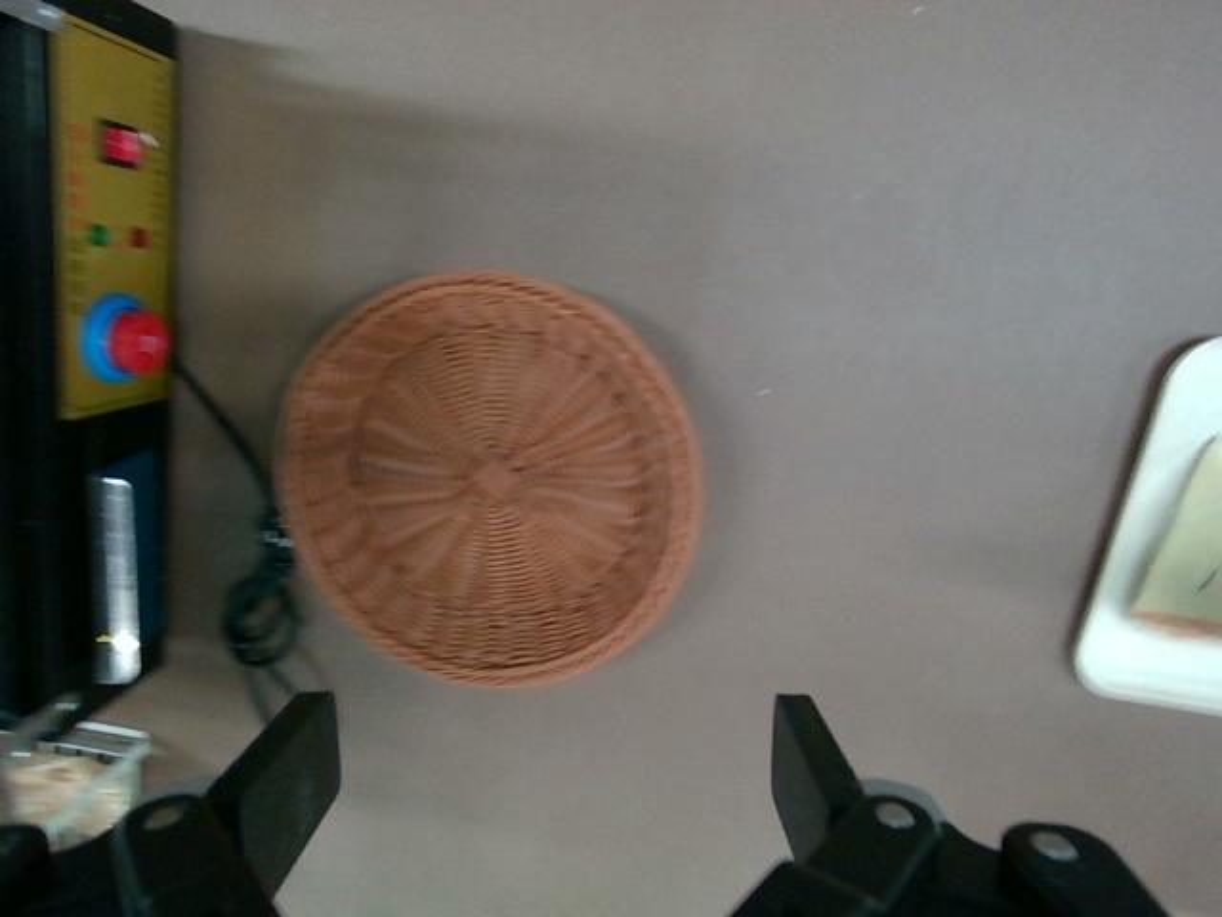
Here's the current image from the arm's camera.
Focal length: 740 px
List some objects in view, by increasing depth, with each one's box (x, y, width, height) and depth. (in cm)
- black yellow control box: [0, 0, 178, 726]; 43.1 cm
- round wicker basket: [277, 273, 426, 413]; 54.2 cm
- white tray: [1075, 338, 147, 376]; 54.7 cm
- clear plastic container: [2, 722, 149, 128]; 61.9 cm

